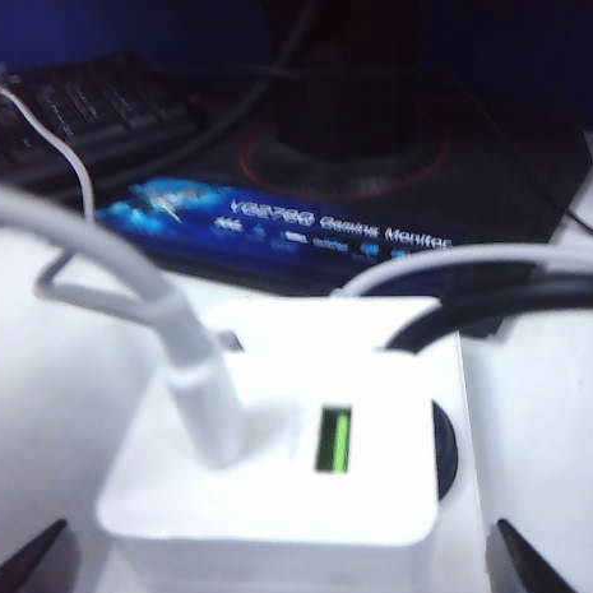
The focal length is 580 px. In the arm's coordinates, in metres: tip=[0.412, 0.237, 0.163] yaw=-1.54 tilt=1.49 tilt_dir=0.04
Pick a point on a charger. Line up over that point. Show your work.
Charger: pixel (286, 466)
Spot straight below the gripper: (283, 529)
Error right in the image ≈ 0.005 m
Error up in the image ≈ -0.006 m, ignoring height (the point only appears above the landing spot because of the viewpoint)
Image right, in the arm's axes = (cos(yaw), sin(yaw)) = (cos(-1.54), sin(-1.54)) = (0.031, -1.000)
Image up, in the arm's axes = (-sin(yaw), cos(yaw)) = (1.000, 0.031)
Move = error right * image right + error up * image up = 0.005 * (0.031, -1.000) + (-0.006) * (1.000, 0.031) = (-0.006, -0.005) m
Target = tip + move = (0.412, 0.237) + (-0.006, -0.005) = (0.406, 0.232) m
Distance to move = sqrt((-0.006)^2 + (-0.005)^2) = 0.008 m
Already lined up (within 0.02 m)? 0.008 < 0.02, so yes
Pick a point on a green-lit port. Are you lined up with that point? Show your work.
Green-lit port: pixel (333, 439)
Spot straight below the gripper: (283, 529)
Error right in the image ≈ 0.011 m
Error up in the image ≈ -0.002 m
Image right, in the arm's axes = (cos(yaw), sin(yaw)) = (cos(-1.54), sin(-1.54)) = (0.031, -1.000)
Image up, in the arm's axes = (-sin(yaw), cos(yaw)) = (1.000, 0.031)
Move = error right * image right + error up * image up = 0.011 * (0.031, -1.000) + (-0.002) * (1.000, 0.031) = (-0.002, -0.011) m
Target = tip + move = (0.412, 0.237) + (-0.002, -0.011) = (0.410, 0.226) m
Distance to move = sqrt((-0.002)^2 + (-0.011)^2) = 0.011 m
Lined up (within 0.02 m)? 0.011 < 0.02, so yes
